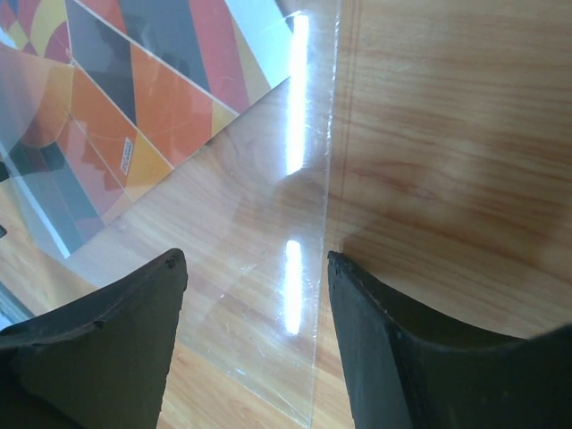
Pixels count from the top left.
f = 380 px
Prompt: Tell me how far into the scene pixel [369, 140] sits, measured from the camera.
Response: 4.8 inches

Prompt: Based on this photo, what's the distance between pixel [197, 50] and pixel [369, 140]?
Response: 2.9 inches

Prompt: Can you tell me which is farther away, pixel [372, 212] or pixel [560, 33]?
Response: Pixel [372, 212]

Prompt: Work out whether pixel [550, 169] or pixel [197, 50] is the more distant one.
Response: Pixel [197, 50]

Prompt: For my depth test, please say which of pixel [481, 290] and pixel [554, 101] is the farther object.
Response: Pixel [481, 290]

Prompt: I want to know how far pixel [481, 290] is from pixel [560, 33].
Response: 2.9 inches

Prompt: What is the true 3D distance from pixel [372, 212] to pixel [550, 169]?
Response: 2.1 inches

